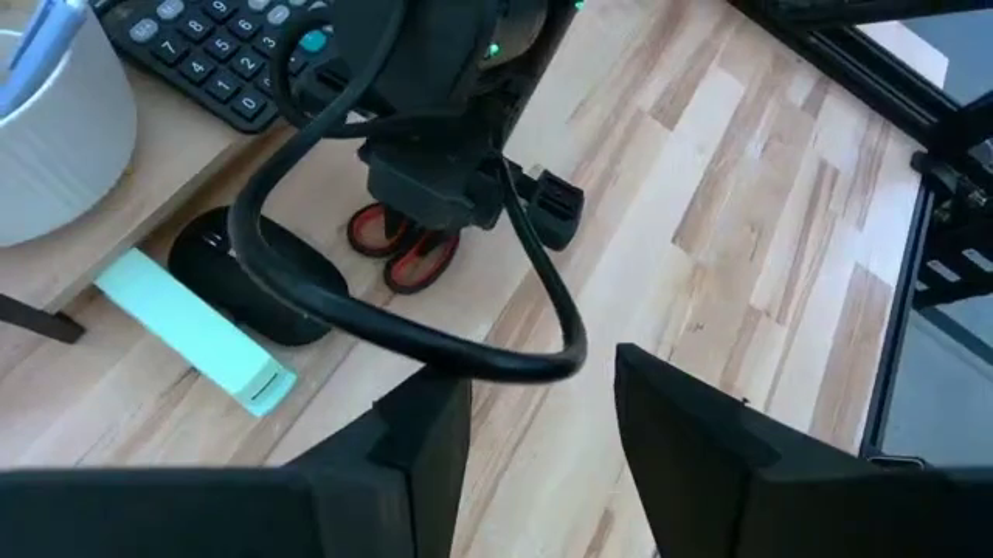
**Question:** Someone sharing the camera's viewpoint is told to glance toward the black computer mouse. With 12 o'clock straight ahead, should they glance nearer 3 o'clock or 9 o'clock?
**Answer:** 9 o'clock

**Question:** Which half of a non-mirrored copy of this photo contains the black computer mouse, left or right?
**Answer:** left

